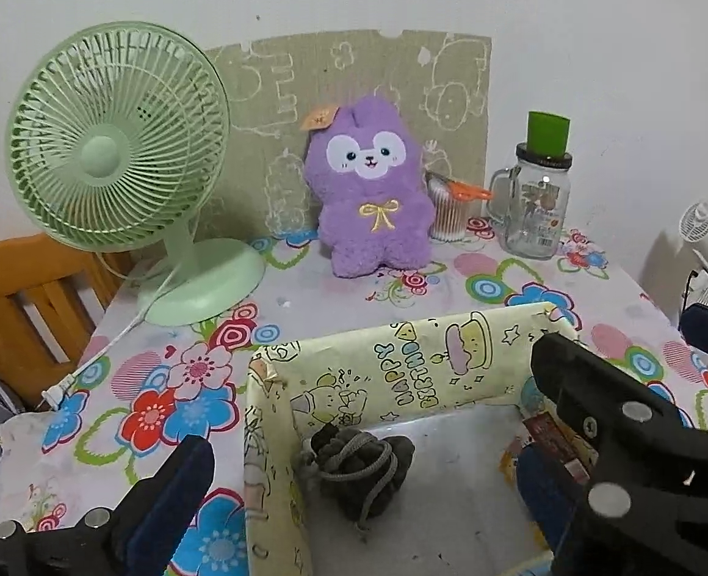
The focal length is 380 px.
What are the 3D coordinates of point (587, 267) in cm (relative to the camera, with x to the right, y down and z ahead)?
(31.3, -3.6, 43.7)

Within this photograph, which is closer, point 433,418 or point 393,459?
point 393,459

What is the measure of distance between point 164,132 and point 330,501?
299 mm

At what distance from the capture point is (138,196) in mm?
275

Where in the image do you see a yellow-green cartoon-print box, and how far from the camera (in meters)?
[420,358], 0.224 meters

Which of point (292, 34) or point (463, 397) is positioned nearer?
point (463, 397)

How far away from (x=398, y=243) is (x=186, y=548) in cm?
36.0

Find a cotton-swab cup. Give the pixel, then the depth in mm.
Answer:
(447,212), 475 mm

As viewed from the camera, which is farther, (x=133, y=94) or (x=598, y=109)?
(x=598, y=109)

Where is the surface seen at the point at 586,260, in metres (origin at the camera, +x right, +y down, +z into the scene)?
(0.322, -0.047, 0.451)

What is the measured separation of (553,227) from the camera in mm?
417

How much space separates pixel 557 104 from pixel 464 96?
159 millimetres

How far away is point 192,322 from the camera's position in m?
0.39

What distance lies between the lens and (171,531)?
7.2 centimetres

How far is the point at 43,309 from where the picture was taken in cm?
51.5

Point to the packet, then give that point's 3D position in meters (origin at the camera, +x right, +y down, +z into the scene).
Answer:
(549, 431), at (0.115, 0.082, 0.188)

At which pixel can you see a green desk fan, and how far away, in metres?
(114, 151), 0.238 metres

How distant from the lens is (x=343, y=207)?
1.356ft

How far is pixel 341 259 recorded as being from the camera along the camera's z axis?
1.407 ft

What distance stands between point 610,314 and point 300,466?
364 millimetres

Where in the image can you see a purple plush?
[371,187]

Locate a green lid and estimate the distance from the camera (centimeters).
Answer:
[549,135], 37.1 centimeters

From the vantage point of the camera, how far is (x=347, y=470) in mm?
200
